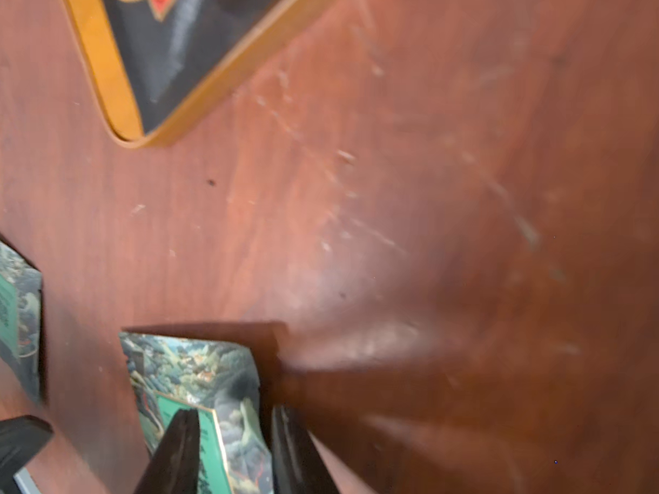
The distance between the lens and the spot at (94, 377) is 15.4 cm.
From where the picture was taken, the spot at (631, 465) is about 7.5 cm away.
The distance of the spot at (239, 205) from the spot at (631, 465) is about 8.7 cm.
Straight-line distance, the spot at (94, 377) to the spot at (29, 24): 15.3 cm.
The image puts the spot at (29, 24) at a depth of 12.8 cm.
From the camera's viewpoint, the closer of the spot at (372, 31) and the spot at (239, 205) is the spot at (372, 31).
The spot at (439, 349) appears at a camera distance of 8.4 cm.
